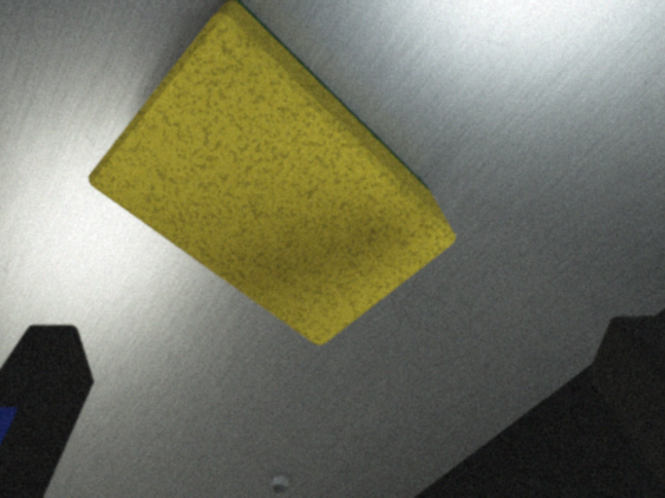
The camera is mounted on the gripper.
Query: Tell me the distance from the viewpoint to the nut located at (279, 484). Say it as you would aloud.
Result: twenty-nine centimetres
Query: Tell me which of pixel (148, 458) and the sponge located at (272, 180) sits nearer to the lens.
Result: the sponge located at (272, 180)
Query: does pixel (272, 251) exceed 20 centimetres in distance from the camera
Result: no
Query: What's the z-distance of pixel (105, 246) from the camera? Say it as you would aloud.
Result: twenty centimetres
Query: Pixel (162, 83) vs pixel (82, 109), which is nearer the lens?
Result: pixel (162, 83)
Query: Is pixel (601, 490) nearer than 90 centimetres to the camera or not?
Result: yes
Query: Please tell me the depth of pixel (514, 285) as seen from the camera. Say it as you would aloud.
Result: twenty-three centimetres
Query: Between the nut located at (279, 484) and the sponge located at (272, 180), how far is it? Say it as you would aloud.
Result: twenty-one centimetres
